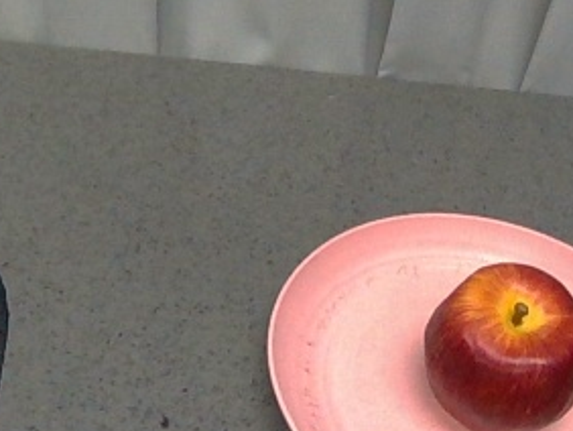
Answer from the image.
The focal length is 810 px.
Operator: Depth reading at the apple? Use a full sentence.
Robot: The apple is at a depth of 14.8 inches.
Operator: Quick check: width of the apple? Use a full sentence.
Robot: In reality, the apple is 3.2 inches wide.
